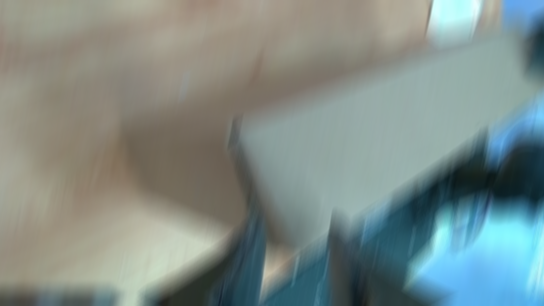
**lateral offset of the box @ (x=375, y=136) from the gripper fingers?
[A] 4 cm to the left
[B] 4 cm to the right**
[B] 4 cm to the right

